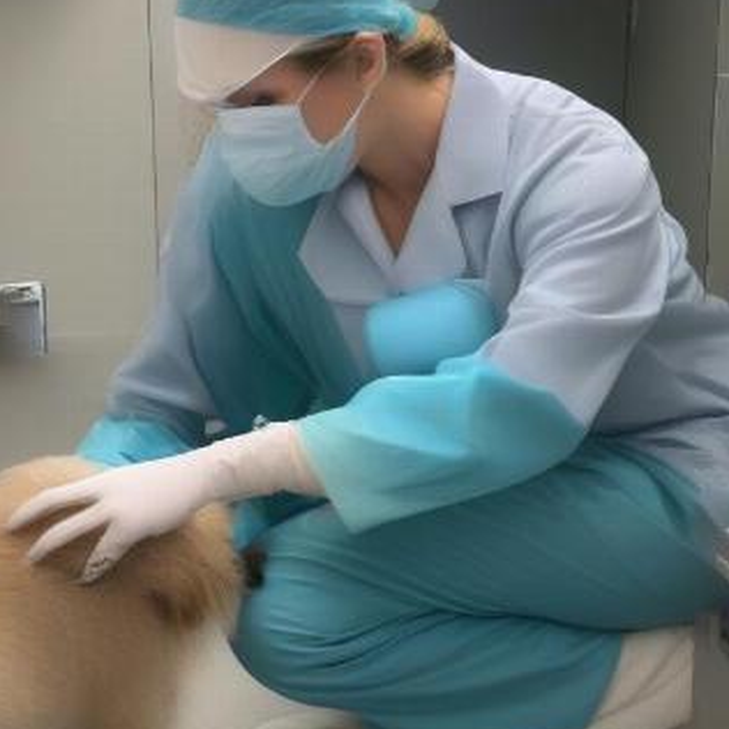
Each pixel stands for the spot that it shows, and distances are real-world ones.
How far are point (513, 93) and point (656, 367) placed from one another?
29 centimetres

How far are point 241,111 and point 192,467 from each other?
1.07 ft

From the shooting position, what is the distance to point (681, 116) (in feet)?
7.36

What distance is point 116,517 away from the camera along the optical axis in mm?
1208

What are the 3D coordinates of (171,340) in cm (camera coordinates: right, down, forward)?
(-20, -3, 157)

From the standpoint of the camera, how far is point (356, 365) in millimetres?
1510

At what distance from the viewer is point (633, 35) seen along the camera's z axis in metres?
2.29

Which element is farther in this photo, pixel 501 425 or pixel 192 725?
pixel 192 725

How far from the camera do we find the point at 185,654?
51.0 inches

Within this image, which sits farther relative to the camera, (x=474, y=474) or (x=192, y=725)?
(x=192, y=725)

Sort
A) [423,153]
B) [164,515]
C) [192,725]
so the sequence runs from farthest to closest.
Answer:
[192,725] → [423,153] → [164,515]

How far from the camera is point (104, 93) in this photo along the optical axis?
2.14m

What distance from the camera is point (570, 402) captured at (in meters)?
1.28

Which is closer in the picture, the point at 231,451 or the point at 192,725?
the point at 231,451

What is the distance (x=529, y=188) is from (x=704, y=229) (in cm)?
90

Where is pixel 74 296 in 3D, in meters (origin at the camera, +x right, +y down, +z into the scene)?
(-0.42, -0.10, 2.21)

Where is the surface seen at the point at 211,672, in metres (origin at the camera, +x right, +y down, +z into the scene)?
(-0.19, 0.38, 1.86)

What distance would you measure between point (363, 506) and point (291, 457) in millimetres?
74

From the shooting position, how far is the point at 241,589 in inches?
54.9

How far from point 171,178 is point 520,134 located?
86 centimetres

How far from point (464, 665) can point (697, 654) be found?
0.21 m

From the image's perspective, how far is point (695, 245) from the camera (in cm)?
222

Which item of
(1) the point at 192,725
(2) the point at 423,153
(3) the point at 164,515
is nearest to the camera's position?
(3) the point at 164,515
